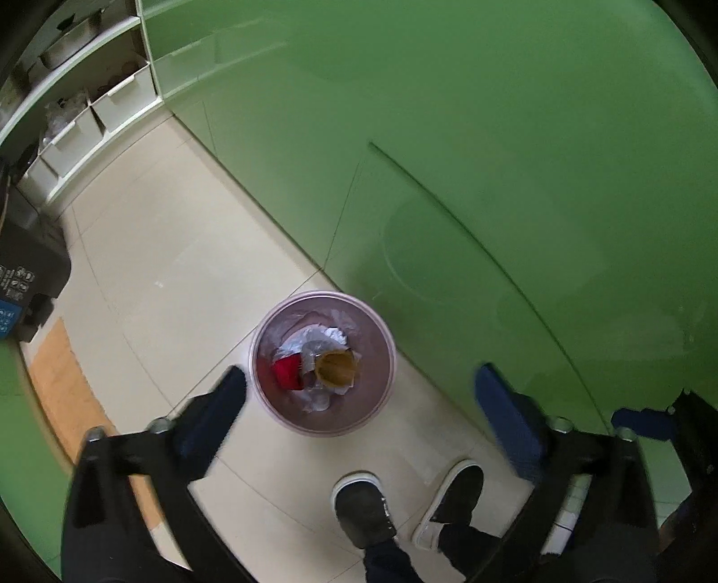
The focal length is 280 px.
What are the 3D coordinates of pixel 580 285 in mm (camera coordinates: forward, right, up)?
(146, 154, 4)

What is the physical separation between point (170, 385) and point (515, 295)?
640 millimetres

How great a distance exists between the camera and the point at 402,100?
0.151 m

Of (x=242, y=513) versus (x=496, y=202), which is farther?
(x=242, y=513)

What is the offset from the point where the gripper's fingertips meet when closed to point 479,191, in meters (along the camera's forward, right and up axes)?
(0.035, 0.082, 0.102)

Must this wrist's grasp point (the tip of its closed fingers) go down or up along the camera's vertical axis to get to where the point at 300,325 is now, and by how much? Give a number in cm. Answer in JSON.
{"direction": "down", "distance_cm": 3.0}

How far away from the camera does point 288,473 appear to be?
1.590ft

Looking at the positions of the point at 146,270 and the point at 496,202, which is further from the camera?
the point at 146,270

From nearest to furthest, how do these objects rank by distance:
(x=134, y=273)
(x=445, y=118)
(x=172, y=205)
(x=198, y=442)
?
(x=198, y=442) → (x=445, y=118) → (x=134, y=273) → (x=172, y=205)

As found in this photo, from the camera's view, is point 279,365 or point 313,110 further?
point 279,365

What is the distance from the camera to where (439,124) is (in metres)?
0.148

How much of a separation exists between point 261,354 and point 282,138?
307 millimetres

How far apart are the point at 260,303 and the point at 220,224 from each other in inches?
8.78

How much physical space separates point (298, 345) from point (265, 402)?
0.612ft

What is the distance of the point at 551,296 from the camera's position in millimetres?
174

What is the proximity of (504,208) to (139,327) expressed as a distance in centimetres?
70.0

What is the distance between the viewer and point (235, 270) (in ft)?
1.873

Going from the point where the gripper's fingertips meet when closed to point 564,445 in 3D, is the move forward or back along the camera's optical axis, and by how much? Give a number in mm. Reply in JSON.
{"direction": "back", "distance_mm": 79}

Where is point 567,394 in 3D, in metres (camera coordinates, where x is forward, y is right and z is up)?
(0.224, 0.232, -0.115)

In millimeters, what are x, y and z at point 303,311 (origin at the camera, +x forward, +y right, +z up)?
(455, -91, -34)

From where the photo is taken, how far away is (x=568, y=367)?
0.201 m

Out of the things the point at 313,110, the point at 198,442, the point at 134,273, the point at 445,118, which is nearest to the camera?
the point at 198,442

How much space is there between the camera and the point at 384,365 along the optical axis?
0.418 metres

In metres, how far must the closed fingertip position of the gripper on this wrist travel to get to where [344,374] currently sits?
0.372

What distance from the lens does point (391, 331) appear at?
51.8 cm

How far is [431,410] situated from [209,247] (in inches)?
25.18

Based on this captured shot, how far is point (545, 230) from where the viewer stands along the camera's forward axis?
0.476 ft
